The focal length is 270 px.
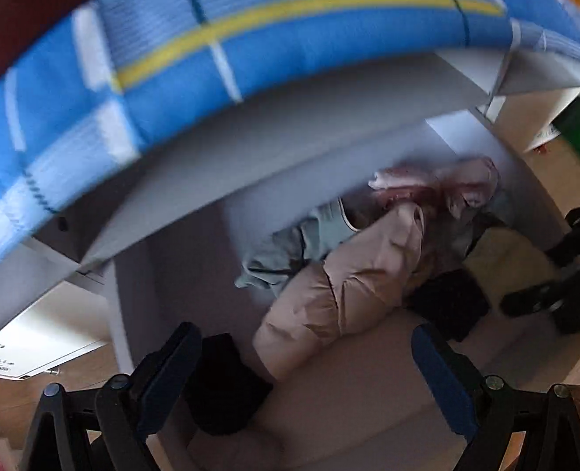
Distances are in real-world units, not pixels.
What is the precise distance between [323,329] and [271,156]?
0.141 metres

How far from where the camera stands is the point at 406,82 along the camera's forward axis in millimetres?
233

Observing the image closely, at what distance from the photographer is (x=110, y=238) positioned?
200mm

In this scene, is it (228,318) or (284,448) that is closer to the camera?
(284,448)

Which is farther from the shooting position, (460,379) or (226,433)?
(226,433)

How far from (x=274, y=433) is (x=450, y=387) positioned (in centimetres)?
19.5

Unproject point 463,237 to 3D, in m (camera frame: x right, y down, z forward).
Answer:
(0.174, 0.001, 0.232)

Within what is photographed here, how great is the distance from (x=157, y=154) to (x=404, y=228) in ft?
0.782

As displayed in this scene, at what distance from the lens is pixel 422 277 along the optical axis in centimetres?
22.4

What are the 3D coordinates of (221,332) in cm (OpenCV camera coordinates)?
(-7.0, 9.6, 25.2)

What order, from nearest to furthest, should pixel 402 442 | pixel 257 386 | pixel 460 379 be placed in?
pixel 460 379 → pixel 402 442 → pixel 257 386

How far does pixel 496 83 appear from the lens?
0.198 metres

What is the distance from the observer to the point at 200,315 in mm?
265

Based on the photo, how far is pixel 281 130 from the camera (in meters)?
0.219

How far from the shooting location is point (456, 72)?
239 millimetres

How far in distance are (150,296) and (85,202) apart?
0.419 feet

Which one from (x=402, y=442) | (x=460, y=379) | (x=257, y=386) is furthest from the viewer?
(x=257, y=386)

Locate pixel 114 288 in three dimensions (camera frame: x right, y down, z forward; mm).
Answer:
(-159, 45, 203)

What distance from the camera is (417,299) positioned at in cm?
21.9

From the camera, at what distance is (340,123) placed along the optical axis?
21.2 cm

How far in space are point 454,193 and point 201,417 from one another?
32.6 centimetres

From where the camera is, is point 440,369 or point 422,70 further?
point 422,70

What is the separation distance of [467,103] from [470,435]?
11.73 inches
